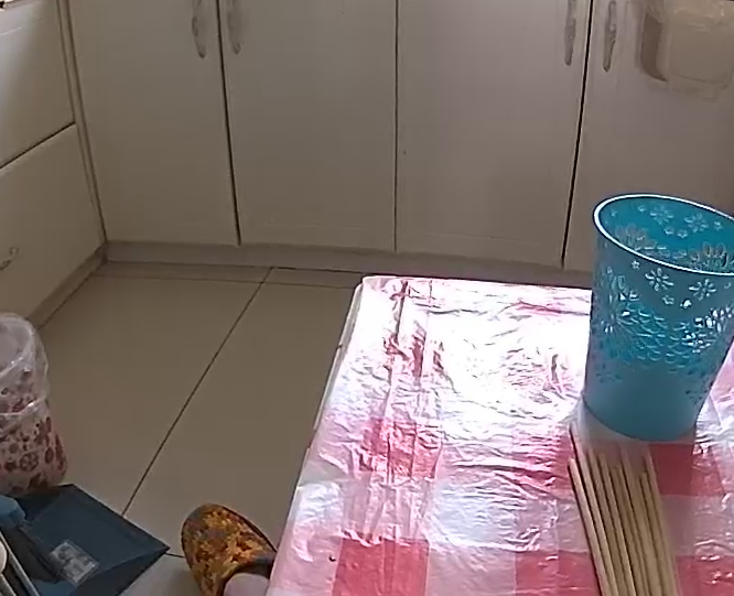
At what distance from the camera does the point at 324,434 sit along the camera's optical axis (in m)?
0.49

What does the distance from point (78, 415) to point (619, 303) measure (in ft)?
3.44

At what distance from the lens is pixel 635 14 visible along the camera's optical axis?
3.756 ft

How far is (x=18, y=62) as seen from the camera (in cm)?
122.3

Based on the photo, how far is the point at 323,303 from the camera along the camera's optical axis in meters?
1.49

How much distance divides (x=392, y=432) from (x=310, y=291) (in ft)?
3.47

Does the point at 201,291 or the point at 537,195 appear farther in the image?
the point at 201,291

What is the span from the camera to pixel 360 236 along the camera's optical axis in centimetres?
151.6

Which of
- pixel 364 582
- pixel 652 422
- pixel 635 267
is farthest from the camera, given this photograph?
pixel 652 422

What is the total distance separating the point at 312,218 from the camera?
1.51m

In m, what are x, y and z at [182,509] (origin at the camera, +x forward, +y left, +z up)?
(0.988, 0.290, -0.320)

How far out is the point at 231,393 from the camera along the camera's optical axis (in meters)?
1.24

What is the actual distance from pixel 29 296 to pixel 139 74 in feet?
1.77

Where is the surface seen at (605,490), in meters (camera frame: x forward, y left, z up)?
(0.440, -0.168, -0.131)

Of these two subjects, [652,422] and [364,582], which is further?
[652,422]

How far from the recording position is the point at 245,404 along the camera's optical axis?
1208 mm

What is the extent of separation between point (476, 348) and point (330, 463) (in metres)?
0.19

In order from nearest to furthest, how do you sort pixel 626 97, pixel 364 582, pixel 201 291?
1. pixel 364 582
2. pixel 626 97
3. pixel 201 291

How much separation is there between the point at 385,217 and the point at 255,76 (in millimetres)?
417

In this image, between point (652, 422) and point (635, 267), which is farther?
point (652, 422)

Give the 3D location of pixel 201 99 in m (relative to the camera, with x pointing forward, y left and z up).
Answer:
(1.410, 0.358, 0.441)

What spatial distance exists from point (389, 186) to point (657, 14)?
657 millimetres

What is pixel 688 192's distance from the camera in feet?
4.26
